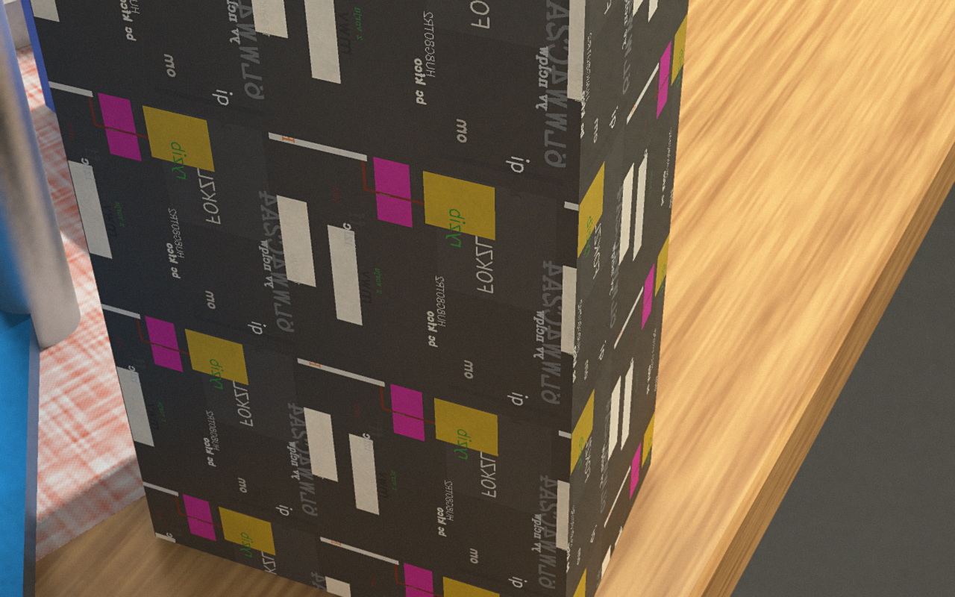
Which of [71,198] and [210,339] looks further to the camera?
[71,198]

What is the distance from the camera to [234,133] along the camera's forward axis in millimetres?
269

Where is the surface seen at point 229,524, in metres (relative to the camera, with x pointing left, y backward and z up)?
(0.054, -0.346, -0.049)

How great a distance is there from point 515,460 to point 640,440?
0.065m

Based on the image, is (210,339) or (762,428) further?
(762,428)

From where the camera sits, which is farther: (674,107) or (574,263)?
(674,107)

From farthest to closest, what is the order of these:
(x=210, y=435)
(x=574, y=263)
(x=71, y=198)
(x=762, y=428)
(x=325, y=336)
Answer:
1. (x=71, y=198)
2. (x=762, y=428)
3. (x=210, y=435)
4. (x=325, y=336)
5. (x=574, y=263)

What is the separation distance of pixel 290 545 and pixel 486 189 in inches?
4.69

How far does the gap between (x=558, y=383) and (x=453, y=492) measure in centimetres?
4.2

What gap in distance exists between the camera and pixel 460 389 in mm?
289

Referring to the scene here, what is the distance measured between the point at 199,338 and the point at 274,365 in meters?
0.016

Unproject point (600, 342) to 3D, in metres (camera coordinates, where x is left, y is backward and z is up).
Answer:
(-0.022, -0.290, -0.008)

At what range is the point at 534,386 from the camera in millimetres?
281

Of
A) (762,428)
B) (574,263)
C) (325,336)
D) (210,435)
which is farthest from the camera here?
(762,428)

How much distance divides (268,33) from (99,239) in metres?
0.069

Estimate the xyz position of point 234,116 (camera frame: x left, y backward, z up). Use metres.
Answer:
(0.041, -0.267, 0.030)

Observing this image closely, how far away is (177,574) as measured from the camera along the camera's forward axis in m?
0.354

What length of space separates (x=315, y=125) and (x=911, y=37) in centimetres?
30.3

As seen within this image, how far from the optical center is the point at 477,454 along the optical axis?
0.981 ft

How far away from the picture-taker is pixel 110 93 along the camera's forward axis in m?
0.275

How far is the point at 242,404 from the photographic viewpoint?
1.040 feet

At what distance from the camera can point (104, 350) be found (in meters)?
0.408

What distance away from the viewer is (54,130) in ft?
1.572
